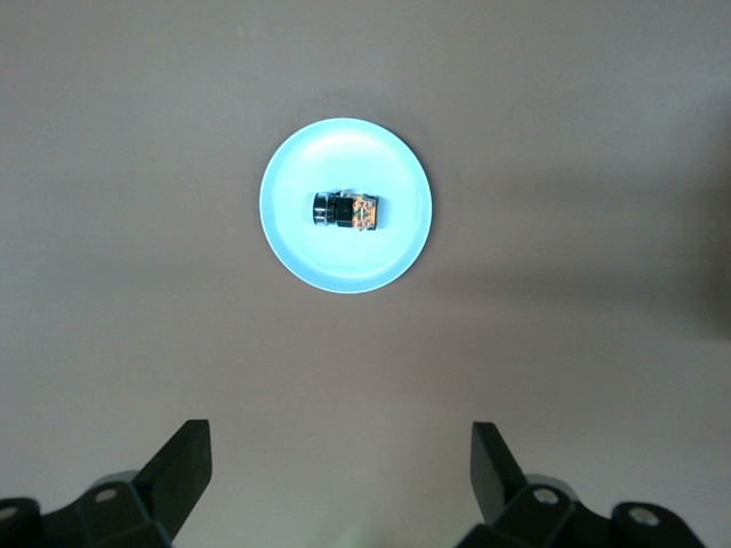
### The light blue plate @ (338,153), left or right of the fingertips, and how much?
From here, 0.9 inches to the left.

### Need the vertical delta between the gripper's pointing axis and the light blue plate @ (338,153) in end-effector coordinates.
Shift 6.6 inches up to line up.

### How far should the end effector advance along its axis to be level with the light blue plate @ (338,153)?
12.5 inches more.

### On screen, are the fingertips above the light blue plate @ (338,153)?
No.

